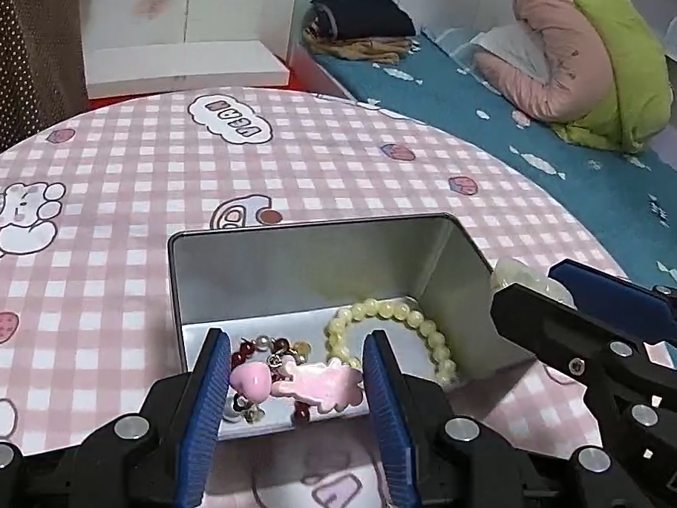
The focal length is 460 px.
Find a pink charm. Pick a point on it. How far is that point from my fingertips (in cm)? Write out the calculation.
Where the fingertips would meet: at (295, 346), depth ≈ 13.1 cm
Pink charm: at (330, 384), depth ≈ 12.3 cm
Ahead = object depth - fingertip depth = 12.3 - 13.1 = -0.8 cm
Right of the fingertips ≈ 1.0 cm
Down from the fingertips ≈ 0.9 cm
Distance = √(ahead² + right² + down²) = √((-0.8)² + 1.0² + 0.9²) = 1.6 cm
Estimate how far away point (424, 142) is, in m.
0.430
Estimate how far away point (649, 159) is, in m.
1.288
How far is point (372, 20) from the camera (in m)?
1.330
